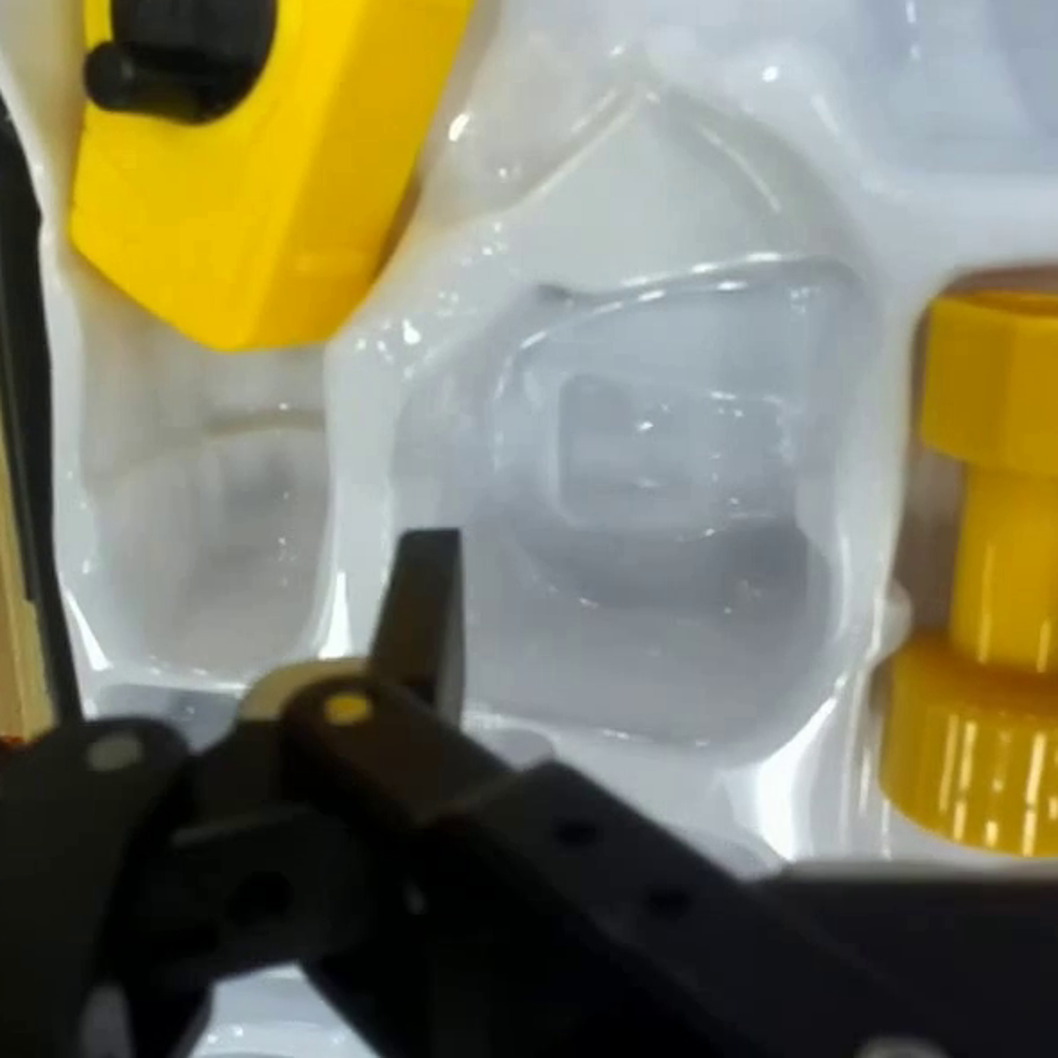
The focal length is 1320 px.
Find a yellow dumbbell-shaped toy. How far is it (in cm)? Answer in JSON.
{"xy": [1026, 556], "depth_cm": 15.0}
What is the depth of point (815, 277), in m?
0.174
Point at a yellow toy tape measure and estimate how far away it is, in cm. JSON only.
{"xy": [332, 108], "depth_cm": 16.5}
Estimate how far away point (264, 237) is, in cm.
17.0
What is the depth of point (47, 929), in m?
0.088
